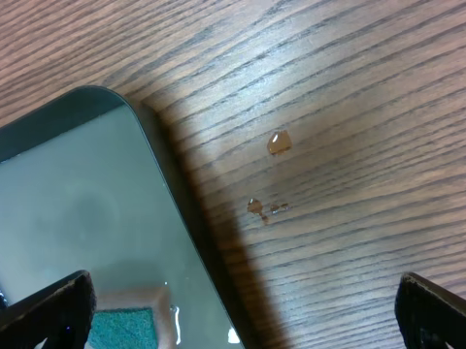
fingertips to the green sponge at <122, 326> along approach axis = 64 mm.
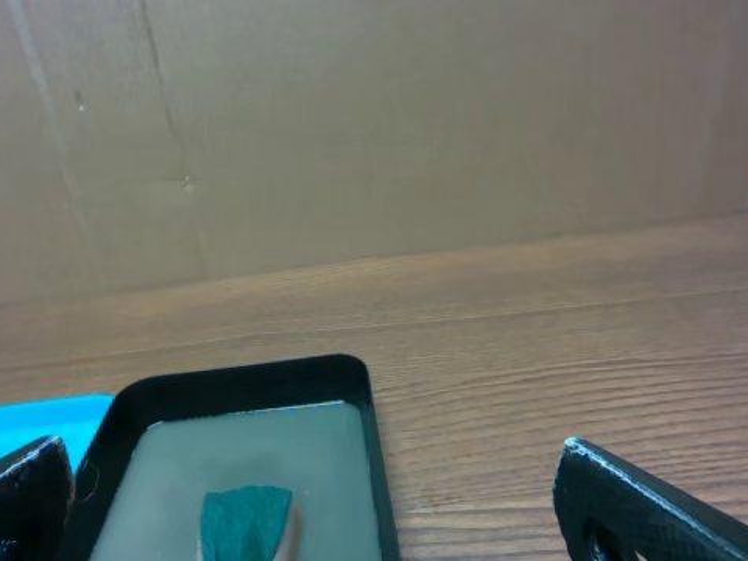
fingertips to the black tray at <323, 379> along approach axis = 242 mm.
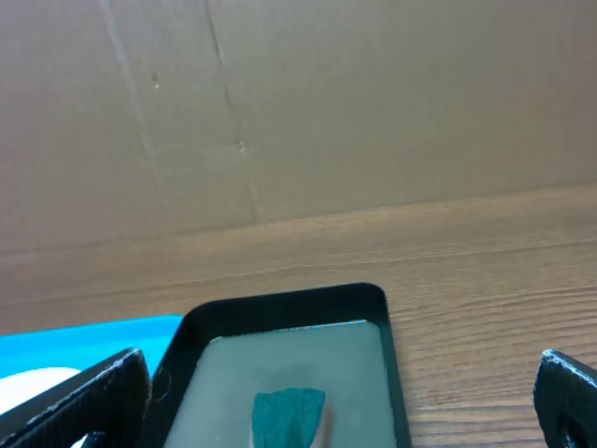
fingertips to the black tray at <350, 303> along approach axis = 242 mm.
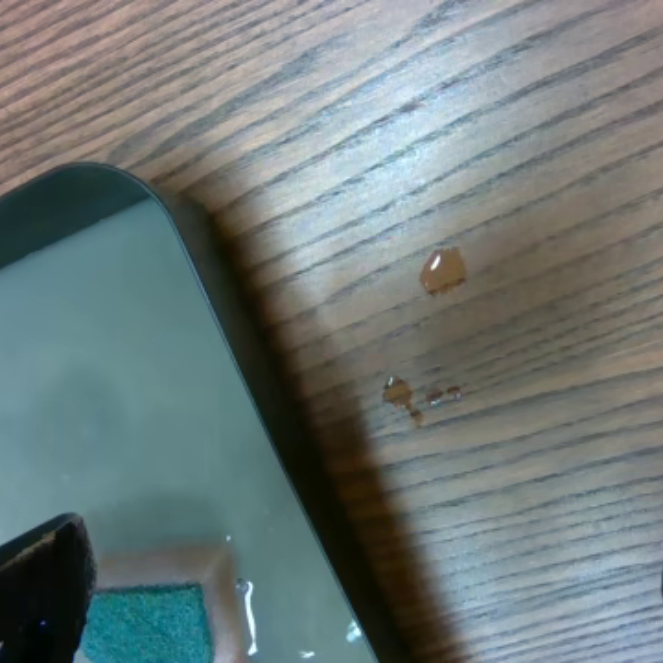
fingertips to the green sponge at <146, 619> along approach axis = 64 mm.
